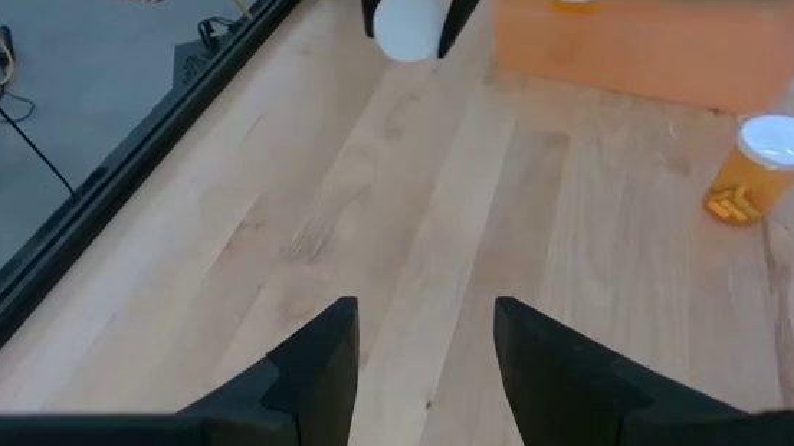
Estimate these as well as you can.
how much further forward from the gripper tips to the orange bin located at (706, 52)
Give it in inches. Roughly 11.6 in
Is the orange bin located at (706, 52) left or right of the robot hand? Right
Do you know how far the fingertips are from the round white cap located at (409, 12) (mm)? Roughly 235 mm
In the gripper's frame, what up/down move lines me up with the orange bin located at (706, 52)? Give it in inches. 2.7 in up
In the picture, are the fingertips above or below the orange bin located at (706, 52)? Below
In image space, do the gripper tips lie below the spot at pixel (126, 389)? No
